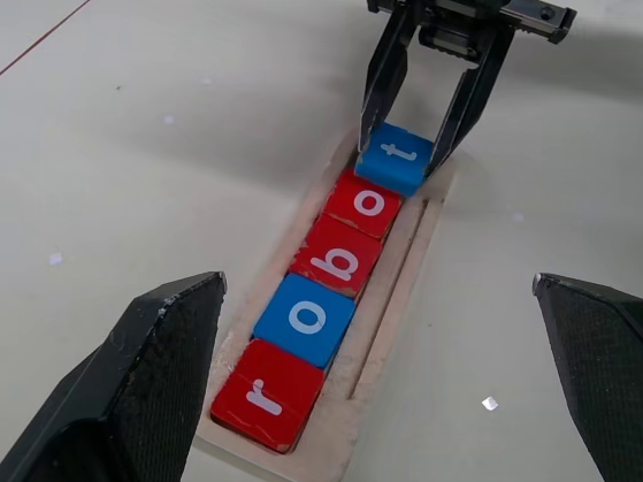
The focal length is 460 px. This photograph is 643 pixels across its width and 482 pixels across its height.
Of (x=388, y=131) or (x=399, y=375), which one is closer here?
(x=399, y=375)

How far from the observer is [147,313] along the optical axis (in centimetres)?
7.3

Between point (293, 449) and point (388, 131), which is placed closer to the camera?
point (293, 449)

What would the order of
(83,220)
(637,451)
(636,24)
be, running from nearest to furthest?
(637,451) → (83,220) → (636,24)

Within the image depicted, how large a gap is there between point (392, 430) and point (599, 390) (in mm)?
105

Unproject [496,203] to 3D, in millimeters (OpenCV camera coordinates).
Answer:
(90, -20, 231)

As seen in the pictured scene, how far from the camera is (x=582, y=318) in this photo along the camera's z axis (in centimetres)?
8.2

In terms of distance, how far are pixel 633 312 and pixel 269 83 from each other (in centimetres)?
23.8

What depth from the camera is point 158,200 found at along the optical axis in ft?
0.722

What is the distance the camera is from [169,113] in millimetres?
251

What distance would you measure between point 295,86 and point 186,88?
0.201 feet

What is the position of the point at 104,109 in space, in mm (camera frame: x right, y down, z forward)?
(-117, -71, 249)

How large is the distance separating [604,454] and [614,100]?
0.285 metres

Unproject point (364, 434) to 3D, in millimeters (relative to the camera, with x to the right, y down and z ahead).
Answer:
(16, 72, 167)

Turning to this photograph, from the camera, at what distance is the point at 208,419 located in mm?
164

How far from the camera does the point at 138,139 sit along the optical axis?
239mm

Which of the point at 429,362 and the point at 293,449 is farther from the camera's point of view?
the point at 429,362

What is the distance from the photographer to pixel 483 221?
224 millimetres

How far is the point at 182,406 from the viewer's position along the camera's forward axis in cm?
7.8

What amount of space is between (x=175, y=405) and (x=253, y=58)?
249mm

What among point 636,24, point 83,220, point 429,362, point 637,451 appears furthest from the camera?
point 636,24

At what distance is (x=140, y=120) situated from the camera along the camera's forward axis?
0.247 meters

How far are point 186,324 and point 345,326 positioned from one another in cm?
10.7
